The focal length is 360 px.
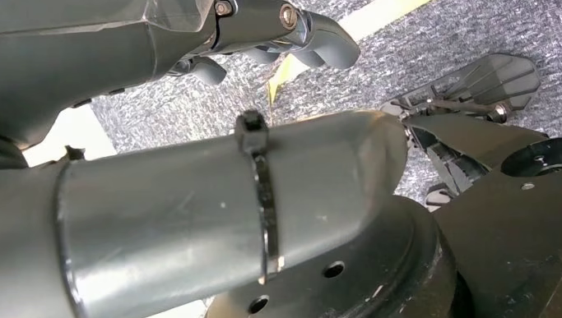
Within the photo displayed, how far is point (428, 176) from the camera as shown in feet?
2.252

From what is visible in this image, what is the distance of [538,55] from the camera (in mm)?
519

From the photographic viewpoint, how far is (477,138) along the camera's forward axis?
0.332 m

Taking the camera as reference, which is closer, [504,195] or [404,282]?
[404,282]

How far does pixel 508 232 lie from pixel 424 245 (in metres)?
0.074

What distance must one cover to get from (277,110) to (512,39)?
1.403 feet

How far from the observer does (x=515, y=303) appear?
0.476ft

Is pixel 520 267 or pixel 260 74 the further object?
pixel 260 74

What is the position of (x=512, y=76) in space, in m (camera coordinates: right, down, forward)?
(0.341, -0.122, 0.533)

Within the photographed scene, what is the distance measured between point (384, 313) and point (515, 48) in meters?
0.553

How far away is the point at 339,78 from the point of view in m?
0.672

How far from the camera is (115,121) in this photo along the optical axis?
1054 mm

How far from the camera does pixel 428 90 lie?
0.596 metres

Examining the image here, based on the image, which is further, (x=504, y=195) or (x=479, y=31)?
(x=479, y=31)

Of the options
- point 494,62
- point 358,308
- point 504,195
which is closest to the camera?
point 358,308

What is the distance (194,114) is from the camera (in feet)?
2.910

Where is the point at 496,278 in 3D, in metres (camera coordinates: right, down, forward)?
(0.094, 0.052, 0.160)

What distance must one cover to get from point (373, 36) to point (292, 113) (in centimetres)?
22.8

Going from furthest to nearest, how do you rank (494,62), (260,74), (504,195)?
(260,74), (494,62), (504,195)

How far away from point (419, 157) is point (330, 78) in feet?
0.733

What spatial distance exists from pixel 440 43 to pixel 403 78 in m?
0.080

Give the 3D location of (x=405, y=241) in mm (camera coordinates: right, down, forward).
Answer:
(48, 32, 142)

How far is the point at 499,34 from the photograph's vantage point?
52.7 centimetres
